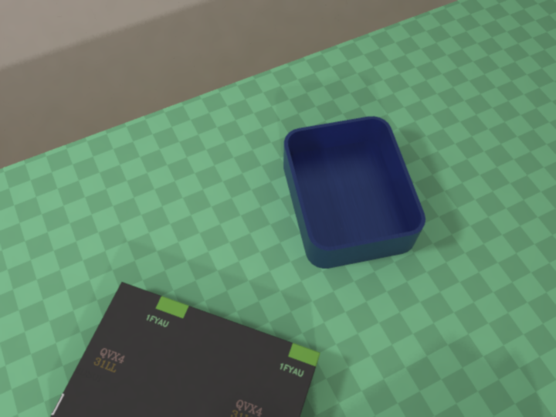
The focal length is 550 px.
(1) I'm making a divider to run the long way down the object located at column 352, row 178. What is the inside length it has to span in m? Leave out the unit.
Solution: 0.109
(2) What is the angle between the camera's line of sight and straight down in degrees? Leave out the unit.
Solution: 29
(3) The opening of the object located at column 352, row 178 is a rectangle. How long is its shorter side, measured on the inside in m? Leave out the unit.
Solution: 0.086
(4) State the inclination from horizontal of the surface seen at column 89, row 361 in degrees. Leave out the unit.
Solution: 0
